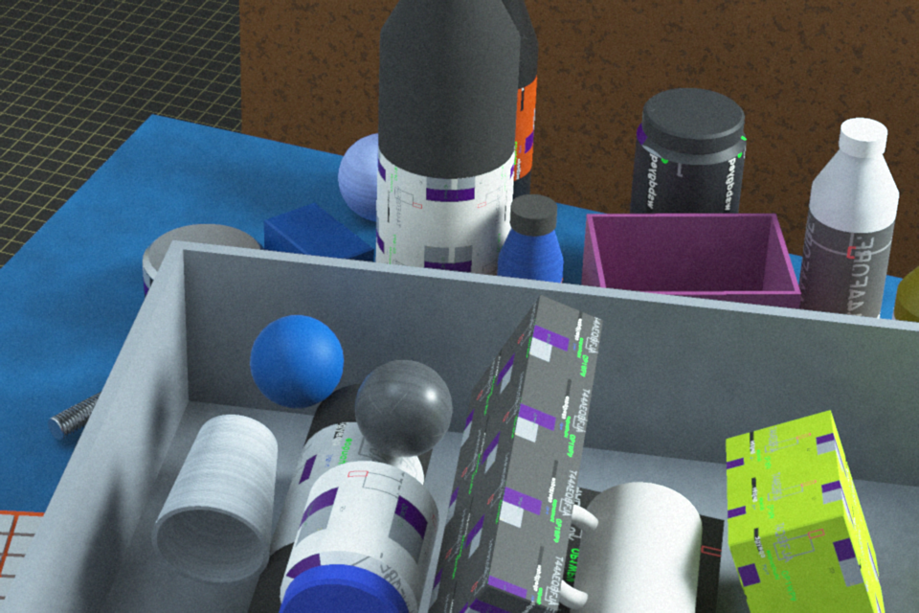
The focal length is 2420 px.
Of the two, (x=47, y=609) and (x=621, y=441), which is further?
(x=621, y=441)

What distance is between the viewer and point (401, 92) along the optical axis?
149.6cm

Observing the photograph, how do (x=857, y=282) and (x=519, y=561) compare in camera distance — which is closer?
(x=519, y=561)

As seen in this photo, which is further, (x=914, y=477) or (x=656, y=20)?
(x=656, y=20)

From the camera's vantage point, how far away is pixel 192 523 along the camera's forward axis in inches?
54.23

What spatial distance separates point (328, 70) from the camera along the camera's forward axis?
2.039 m

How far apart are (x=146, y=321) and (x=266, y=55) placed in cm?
65.5

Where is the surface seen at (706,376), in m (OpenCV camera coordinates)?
(0.154, 0.044, 1.499)

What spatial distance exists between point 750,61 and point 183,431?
1.973ft

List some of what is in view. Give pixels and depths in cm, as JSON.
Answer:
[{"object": "ball", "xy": [403, 408], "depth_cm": 137.7}]

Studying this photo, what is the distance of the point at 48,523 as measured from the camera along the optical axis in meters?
1.280

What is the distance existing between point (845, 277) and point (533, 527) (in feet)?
1.603

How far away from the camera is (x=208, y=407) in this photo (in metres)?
1.565

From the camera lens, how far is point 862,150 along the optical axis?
1582 mm

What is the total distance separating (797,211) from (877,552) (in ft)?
1.756

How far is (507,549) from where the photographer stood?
1.191 meters

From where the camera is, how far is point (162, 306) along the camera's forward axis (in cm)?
146.6

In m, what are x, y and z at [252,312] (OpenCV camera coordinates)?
(-0.131, 0.004, 1.524)
